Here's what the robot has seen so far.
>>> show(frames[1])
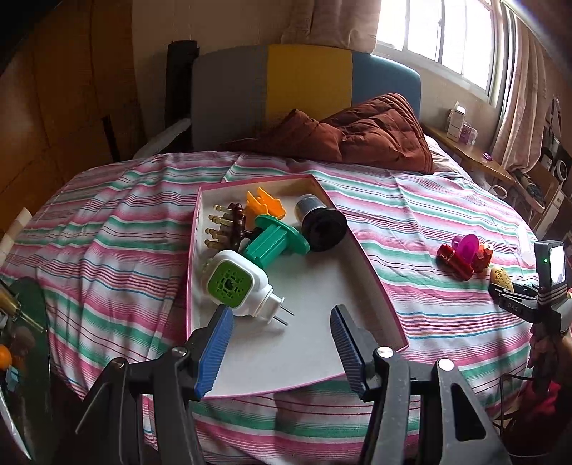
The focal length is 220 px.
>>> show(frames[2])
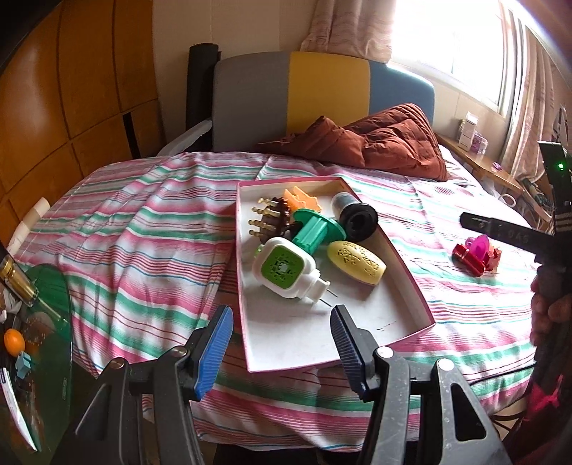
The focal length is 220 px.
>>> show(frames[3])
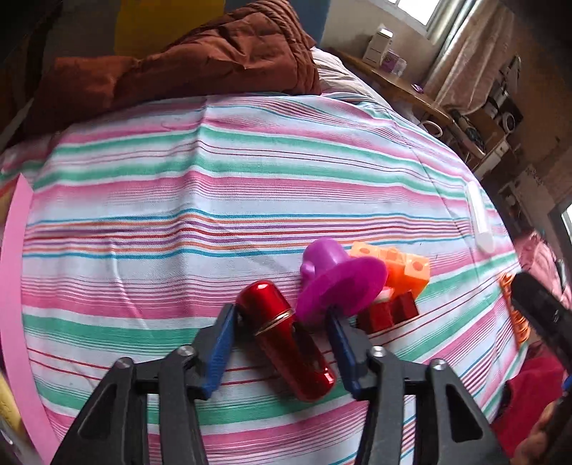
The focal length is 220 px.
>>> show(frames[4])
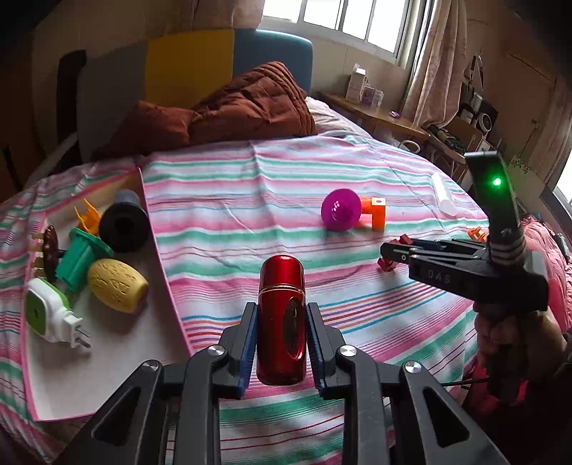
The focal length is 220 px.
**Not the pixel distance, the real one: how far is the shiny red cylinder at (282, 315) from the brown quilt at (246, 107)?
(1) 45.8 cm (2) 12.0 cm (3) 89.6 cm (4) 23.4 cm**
(1)

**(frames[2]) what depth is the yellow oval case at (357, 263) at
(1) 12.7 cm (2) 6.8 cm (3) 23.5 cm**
(3)

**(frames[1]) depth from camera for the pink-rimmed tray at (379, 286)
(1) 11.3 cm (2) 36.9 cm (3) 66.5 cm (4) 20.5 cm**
(4)

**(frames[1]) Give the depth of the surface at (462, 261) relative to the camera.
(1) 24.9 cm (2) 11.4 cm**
(1)

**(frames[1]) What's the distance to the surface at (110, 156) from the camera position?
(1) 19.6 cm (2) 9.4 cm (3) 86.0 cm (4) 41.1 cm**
(3)

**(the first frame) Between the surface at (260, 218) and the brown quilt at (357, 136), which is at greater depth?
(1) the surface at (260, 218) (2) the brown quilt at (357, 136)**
(2)

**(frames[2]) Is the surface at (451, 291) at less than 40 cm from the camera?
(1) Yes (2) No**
(1)

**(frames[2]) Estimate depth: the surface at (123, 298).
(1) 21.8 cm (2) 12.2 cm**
(1)

